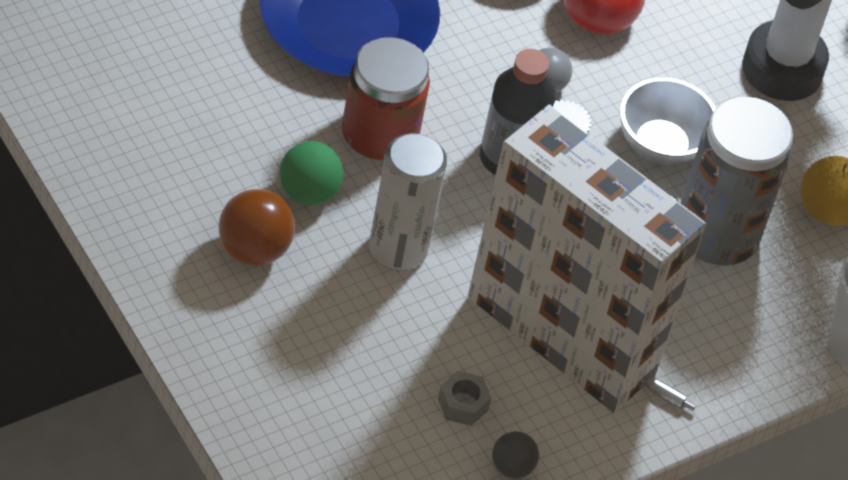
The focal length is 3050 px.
distance from camera to the plug at (669, 393)? No need to be exact.
Answer: 2.6m
If I'm looking through this camera, how far away is the ball at (311, 173)? No need to be exact.
Answer: 2.7m
How far is the spot at (683, 280) from where the picture was taken? No need to be exact.
Answer: 2.5m
Does the can at (407, 201) fall at a range of less than 6m from the camera? Answer yes or no.
Answer: Yes
Please tell me the depth of the nut at (467, 387) as seen from the camera. No need to be exact.
Answer: 2.6m
